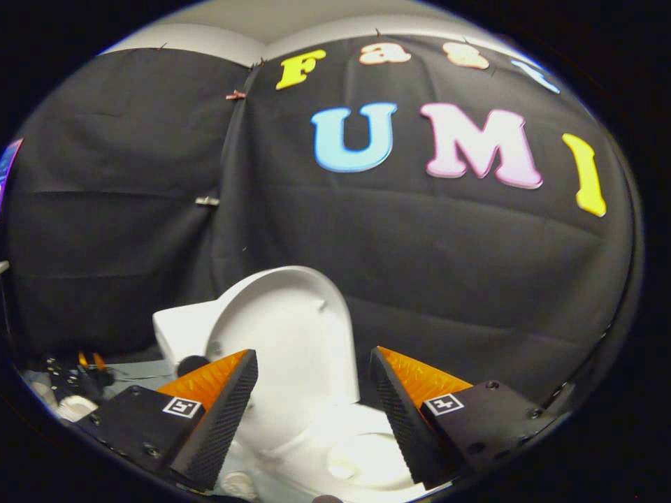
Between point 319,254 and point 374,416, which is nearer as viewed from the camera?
point 374,416

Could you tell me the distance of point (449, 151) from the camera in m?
0.58

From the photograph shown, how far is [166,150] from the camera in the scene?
0.76 meters

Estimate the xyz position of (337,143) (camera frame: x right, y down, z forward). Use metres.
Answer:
(0.017, -0.466, 0.774)

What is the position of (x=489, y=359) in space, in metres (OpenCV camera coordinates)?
(0.492, 0.371, 0.513)

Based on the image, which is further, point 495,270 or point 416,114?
point 416,114

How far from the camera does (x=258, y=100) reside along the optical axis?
1.02 metres

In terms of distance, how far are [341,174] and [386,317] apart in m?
0.58

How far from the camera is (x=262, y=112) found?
3.268 ft

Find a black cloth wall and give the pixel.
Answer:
(421, 279)

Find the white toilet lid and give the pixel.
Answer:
(289, 328)

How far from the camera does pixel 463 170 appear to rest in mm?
563

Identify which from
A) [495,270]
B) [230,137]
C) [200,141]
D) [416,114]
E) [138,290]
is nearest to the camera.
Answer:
[495,270]

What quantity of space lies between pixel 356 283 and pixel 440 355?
1.307 feet

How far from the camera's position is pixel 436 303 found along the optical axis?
0.61 metres

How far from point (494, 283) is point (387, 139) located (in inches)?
24.12

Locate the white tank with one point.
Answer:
(177, 332)

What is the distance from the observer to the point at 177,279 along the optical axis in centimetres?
92.3

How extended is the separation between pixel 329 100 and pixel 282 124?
0.27m

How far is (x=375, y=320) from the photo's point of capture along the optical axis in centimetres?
71.0
